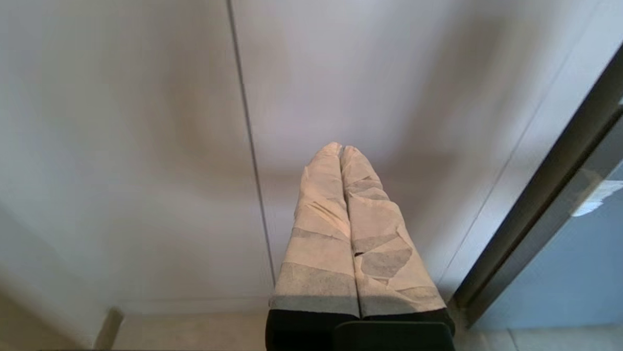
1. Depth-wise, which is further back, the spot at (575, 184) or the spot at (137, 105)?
The spot at (575, 184)
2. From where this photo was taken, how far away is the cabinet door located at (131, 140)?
52.4 cm
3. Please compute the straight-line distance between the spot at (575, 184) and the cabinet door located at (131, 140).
74.4 cm
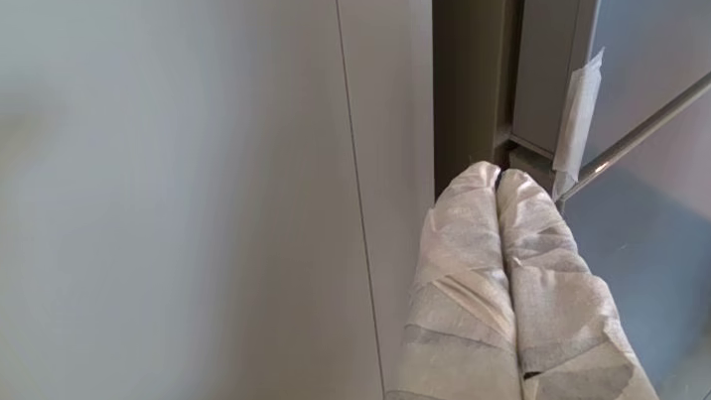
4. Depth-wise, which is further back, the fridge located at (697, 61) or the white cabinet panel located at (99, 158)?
The fridge
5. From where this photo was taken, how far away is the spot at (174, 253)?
31.6 cm
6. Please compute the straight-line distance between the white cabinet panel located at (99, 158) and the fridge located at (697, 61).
40.5 cm
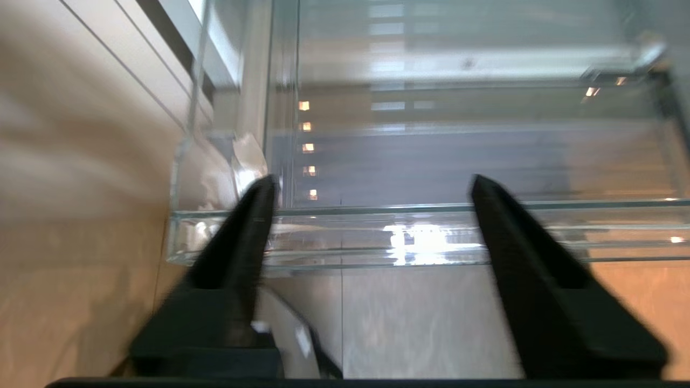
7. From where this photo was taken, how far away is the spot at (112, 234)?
113.1 cm
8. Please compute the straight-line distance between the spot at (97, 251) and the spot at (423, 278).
105.4 cm
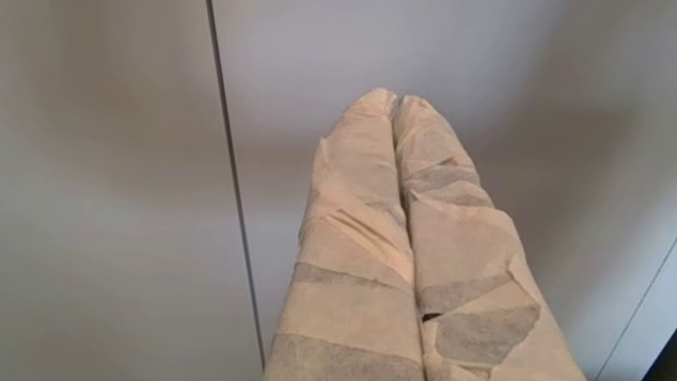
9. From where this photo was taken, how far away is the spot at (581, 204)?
68.8 cm
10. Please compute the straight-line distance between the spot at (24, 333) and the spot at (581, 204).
63.3 cm
